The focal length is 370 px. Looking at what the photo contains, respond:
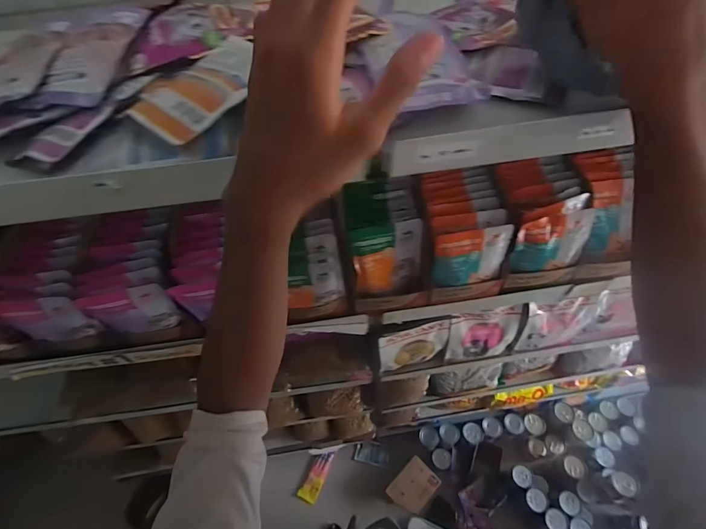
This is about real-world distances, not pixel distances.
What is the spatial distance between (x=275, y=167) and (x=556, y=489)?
1.501m

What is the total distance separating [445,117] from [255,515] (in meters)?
0.378

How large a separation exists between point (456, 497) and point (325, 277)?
4.407 ft

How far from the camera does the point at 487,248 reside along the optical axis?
453 millimetres

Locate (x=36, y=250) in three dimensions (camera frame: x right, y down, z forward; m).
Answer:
(-0.408, -0.018, 0.471)

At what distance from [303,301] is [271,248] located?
221mm

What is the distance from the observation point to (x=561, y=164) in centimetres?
49.8

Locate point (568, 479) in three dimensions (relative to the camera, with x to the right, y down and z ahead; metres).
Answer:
(0.743, 0.742, 1.261)

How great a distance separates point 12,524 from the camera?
1156 millimetres

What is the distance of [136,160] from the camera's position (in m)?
0.278

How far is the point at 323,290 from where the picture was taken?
1.498 feet

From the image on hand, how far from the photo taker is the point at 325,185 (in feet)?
0.747

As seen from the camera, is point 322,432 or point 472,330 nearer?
point 472,330

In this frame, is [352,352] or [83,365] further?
[352,352]

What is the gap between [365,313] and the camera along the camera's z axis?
1.716 ft

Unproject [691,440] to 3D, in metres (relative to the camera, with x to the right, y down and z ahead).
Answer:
(0.247, 0.129, 0.268)

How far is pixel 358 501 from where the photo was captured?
139.6 cm

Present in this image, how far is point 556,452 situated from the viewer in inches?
54.77

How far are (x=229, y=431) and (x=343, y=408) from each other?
65.7 cm

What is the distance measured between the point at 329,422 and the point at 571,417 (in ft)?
2.961

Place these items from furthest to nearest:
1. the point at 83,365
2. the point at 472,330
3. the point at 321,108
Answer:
the point at 472,330 → the point at 83,365 → the point at 321,108

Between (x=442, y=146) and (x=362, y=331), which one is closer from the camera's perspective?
(x=442, y=146)

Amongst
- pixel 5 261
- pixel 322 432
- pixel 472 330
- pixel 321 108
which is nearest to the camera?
pixel 321 108
